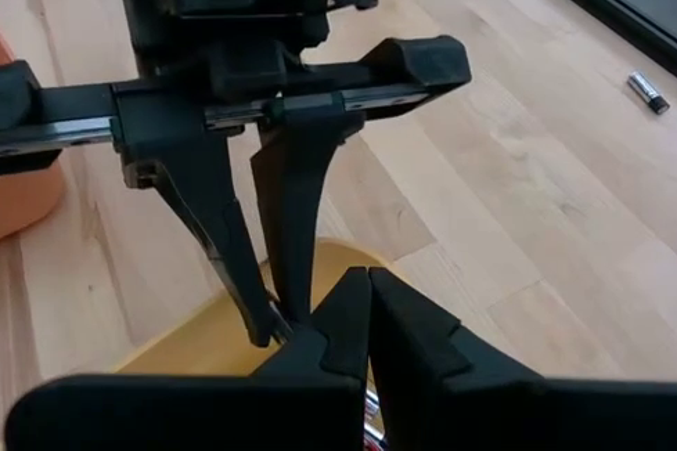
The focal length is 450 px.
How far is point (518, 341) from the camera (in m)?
0.25
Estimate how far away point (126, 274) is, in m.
0.26
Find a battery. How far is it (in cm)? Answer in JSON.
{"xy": [645, 90], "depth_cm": 37.8}
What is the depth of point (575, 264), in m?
0.28
